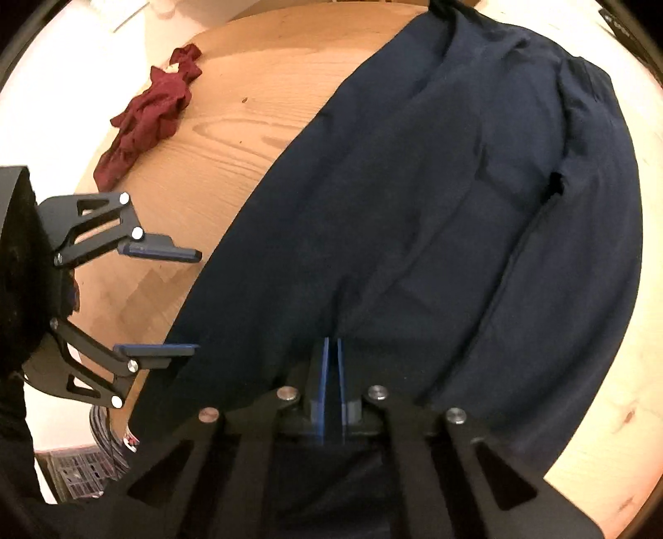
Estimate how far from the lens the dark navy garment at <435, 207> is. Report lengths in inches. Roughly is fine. Looks like 5 inches.
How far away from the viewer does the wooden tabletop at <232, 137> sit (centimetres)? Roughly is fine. The wooden tabletop at <232, 137> sits about 19 centimetres away.
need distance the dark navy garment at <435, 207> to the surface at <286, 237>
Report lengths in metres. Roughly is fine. Somewhere around 0.09 metres.
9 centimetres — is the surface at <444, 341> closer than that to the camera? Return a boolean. False
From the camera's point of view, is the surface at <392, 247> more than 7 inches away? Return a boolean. False
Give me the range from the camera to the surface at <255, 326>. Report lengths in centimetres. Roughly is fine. It's about 14 centimetres away.
